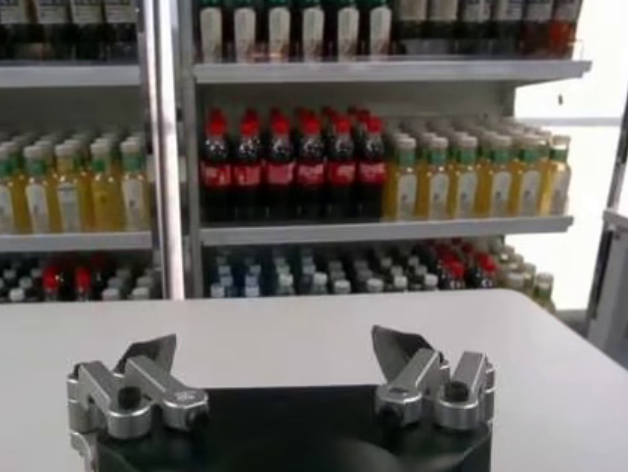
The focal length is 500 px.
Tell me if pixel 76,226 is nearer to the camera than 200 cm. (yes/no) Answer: Yes.
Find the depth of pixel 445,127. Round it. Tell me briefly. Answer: I'd say 133 cm.
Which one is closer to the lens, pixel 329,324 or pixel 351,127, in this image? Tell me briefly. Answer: It's pixel 329,324.
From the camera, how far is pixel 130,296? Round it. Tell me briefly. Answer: I'd say 118 cm.
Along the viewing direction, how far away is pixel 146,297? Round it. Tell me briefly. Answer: Approximately 114 cm.
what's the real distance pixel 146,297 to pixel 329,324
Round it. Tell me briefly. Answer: My estimate is 71 cm.
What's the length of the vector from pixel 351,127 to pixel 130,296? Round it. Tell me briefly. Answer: It's about 67 cm.
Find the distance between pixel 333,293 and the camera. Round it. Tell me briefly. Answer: Around 122 cm.
